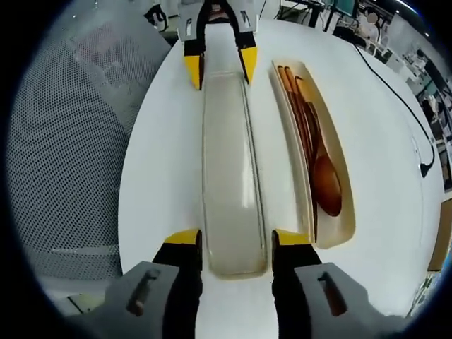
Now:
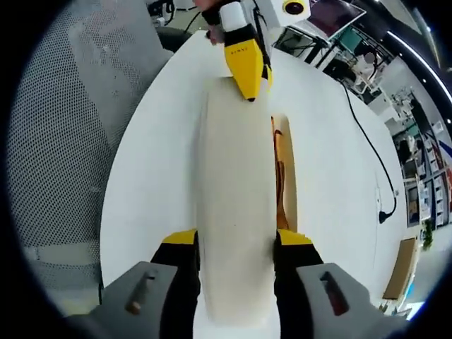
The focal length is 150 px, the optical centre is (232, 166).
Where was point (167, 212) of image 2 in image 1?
[191, 173]
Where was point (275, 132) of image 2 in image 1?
[294, 78]
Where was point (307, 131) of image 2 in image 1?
[329, 79]
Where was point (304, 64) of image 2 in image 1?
[307, 28]
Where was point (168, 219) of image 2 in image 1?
[193, 182]
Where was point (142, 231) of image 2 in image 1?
[163, 201]
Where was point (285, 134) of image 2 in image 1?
[307, 80]
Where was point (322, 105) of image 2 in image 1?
[336, 59]
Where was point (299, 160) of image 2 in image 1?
[329, 105]
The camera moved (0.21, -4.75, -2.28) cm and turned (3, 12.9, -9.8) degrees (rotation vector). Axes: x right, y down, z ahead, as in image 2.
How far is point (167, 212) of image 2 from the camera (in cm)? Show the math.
Match in image 1: (191, 173)
Lens distortion: too large to triangulate
Estimated depth ~ 15.1 cm
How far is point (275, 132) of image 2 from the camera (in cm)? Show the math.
Match in image 1: (294, 78)
Lens distortion: too large to triangulate
Estimated depth ~ 21.7 cm
